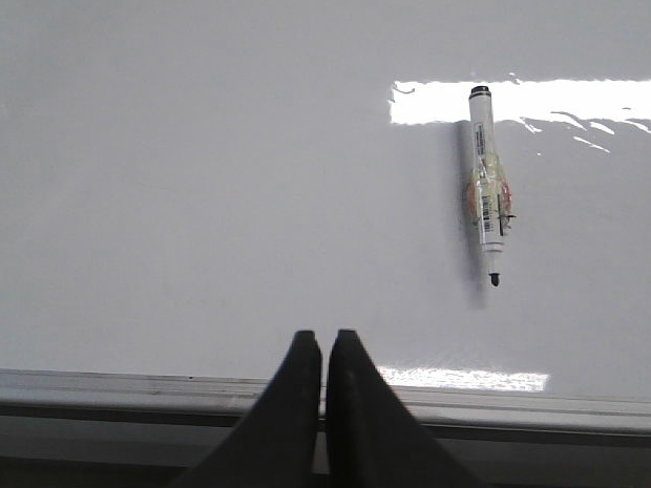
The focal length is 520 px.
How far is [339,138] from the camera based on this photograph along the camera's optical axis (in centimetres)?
37.1

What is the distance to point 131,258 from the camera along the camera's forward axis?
0.35 meters

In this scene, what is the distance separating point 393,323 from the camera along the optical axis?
33.4 cm

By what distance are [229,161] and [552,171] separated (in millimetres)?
228

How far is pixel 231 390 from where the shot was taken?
1.057 ft

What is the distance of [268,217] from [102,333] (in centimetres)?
12.7

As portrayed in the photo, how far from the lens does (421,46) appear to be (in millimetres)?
394

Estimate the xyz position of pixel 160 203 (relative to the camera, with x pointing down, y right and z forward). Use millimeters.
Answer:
(-28, -114, 357)

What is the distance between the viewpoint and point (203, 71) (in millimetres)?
387

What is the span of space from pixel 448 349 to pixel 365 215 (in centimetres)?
10.2

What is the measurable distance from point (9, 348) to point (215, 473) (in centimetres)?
32.3

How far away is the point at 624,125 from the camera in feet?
1.23

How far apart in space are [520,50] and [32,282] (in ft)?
1.26

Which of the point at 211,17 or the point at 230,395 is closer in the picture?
the point at 230,395

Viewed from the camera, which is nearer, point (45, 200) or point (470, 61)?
point (45, 200)

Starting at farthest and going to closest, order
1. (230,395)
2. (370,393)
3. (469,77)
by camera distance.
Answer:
(469,77) → (230,395) → (370,393)

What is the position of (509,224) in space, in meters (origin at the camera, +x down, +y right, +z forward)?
(-0.014, 0.125, 0.352)

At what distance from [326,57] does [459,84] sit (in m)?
0.10

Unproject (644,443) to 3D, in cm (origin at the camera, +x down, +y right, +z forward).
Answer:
(12.1, 19.4, 32.3)

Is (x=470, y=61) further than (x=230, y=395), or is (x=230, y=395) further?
(x=470, y=61)

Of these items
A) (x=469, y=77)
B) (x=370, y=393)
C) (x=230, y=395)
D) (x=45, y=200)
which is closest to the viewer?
(x=370, y=393)

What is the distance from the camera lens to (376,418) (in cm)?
8.0

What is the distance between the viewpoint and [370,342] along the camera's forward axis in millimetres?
331
